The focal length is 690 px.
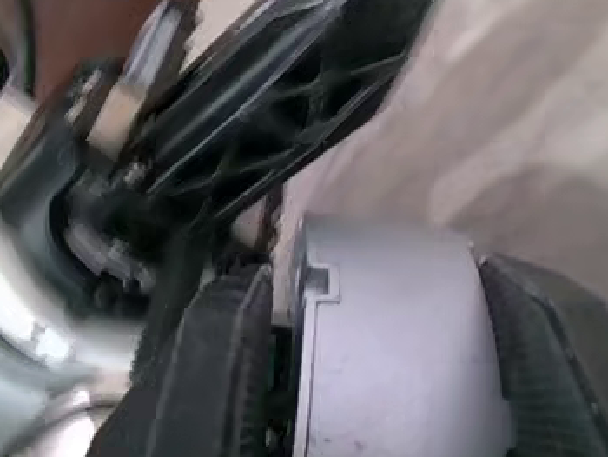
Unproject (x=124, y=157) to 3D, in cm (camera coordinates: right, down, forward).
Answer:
(-3.5, -1.4, 13.3)

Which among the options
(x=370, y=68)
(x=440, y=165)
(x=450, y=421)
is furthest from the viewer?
(x=440, y=165)

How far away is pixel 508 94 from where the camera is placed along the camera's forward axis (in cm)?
15.8

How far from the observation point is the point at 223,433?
0.064 metres

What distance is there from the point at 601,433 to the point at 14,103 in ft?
0.445

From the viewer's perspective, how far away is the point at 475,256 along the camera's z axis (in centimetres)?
10.2

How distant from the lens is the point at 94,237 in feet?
0.465

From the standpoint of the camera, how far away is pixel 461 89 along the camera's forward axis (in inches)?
6.92

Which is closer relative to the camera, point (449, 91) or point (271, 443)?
point (271, 443)

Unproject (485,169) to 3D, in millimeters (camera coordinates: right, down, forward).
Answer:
(42, -14, 157)

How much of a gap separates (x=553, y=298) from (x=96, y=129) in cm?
9.1

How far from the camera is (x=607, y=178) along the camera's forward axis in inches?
4.84

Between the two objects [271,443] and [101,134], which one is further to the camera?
[101,134]

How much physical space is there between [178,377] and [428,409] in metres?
0.032

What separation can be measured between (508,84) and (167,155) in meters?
0.082

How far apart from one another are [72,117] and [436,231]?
0.075m

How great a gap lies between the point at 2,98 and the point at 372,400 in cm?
11.1

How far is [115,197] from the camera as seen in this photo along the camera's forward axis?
0.445 feet

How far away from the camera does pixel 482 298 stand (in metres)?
0.095

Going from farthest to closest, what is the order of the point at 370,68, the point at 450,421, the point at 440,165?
the point at 440,165 → the point at 370,68 → the point at 450,421

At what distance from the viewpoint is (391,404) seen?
0.085 metres

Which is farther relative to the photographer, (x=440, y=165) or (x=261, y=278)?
(x=440, y=165)

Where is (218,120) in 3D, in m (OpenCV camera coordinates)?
(-0.015, -0.019, 0.120)
